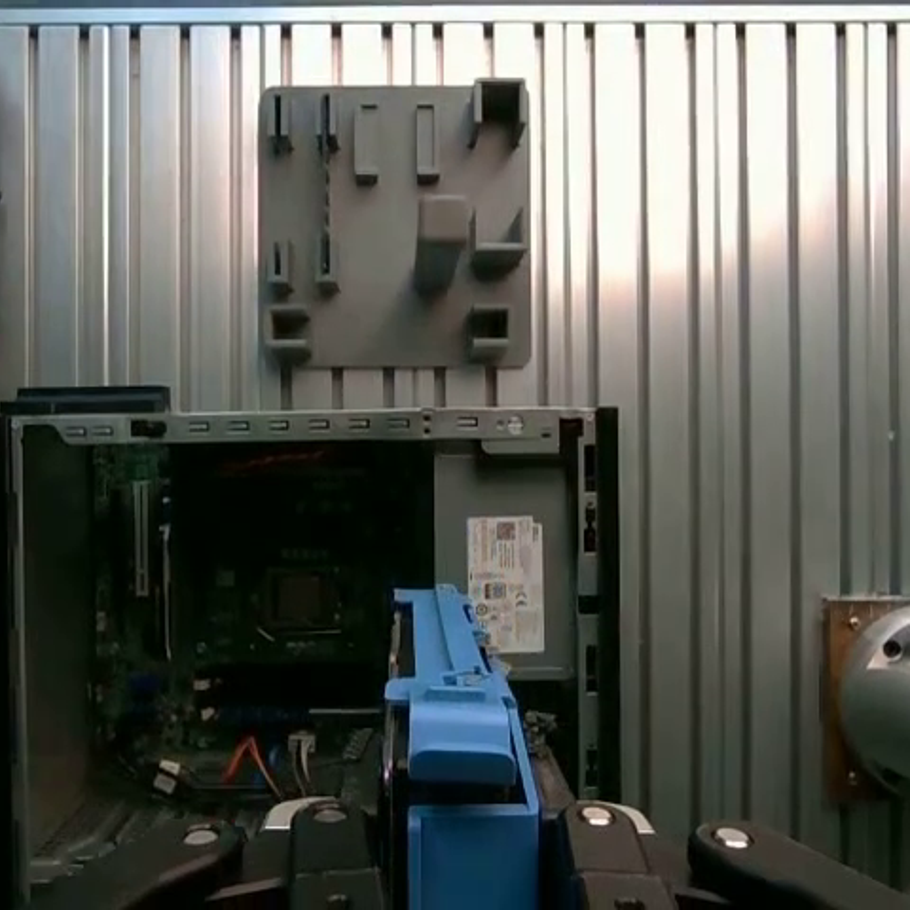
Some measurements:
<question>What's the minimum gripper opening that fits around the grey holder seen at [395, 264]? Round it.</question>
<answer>8 inches.</answer>
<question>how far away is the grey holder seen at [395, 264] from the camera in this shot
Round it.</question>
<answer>23 inches.</answer>
